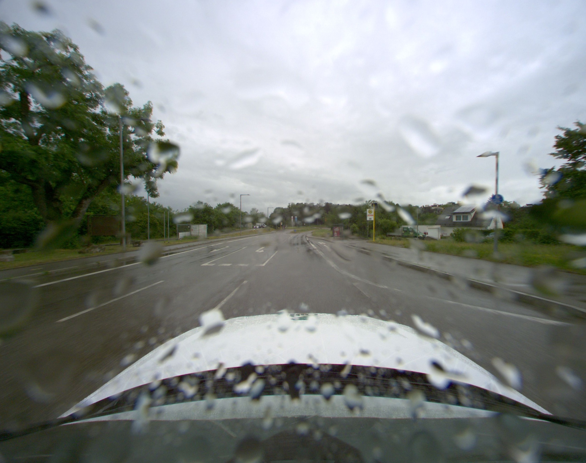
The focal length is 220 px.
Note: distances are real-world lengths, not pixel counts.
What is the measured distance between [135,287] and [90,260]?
6.27 m

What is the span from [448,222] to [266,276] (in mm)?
53610

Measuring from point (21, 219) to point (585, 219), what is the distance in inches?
1762

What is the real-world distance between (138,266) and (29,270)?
3.01 meters

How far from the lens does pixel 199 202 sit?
44862mm

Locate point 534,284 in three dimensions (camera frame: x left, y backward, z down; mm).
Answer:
(-5289, -4895, 1197)

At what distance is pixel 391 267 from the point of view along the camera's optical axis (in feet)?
26.3

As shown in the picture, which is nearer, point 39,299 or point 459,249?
point 39,299

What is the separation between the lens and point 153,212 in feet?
115

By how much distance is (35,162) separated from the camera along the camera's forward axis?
9.81 meters

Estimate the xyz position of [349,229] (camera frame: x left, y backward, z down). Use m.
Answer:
(-13.74, -57.61, -0.24)

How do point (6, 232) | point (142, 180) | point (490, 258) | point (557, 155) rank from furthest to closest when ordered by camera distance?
point (6, 232) > point (142, 180) > point (557, 155) > point (490, 258)

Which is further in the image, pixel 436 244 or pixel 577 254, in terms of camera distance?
pixel 436 244

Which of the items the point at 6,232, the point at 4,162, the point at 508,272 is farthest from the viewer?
the point at 6,232

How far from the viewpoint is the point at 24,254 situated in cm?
1081

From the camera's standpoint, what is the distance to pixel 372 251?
13243 millimetres

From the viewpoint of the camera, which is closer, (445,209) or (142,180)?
(142,180)

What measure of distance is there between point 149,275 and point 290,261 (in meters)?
5.41

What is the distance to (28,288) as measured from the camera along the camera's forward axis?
5.51 m

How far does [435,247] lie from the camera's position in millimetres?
12956

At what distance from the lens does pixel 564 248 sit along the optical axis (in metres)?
8.66

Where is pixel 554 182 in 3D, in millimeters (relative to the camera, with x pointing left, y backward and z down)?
(-15911, -13536, -2935)

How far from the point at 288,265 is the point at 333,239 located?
59.1 feet
